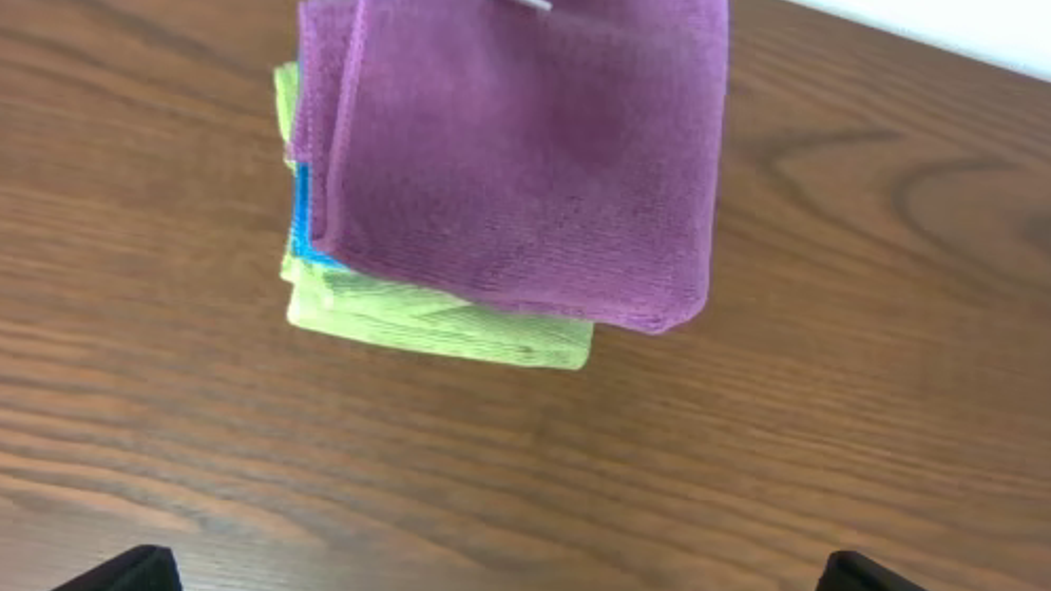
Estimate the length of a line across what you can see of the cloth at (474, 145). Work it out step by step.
Real span ≈ 14.3 cm
Endpoints: (311, 145), (718, 145)
Span in the image = 718 − 311 = 407 px
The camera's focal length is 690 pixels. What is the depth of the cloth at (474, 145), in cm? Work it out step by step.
Distance = focal length × real span ÷ span in the image = 690 × 14.3 ÷ 407 = 24.2 cm
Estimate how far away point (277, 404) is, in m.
0.329
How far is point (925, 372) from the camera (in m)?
0.404
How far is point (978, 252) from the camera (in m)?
0.422
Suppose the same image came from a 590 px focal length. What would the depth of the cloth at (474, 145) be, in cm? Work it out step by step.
Distance = focal length × real span ÷ span in the image = 590 × 14.3 ÷ 407 = 20.7 cm
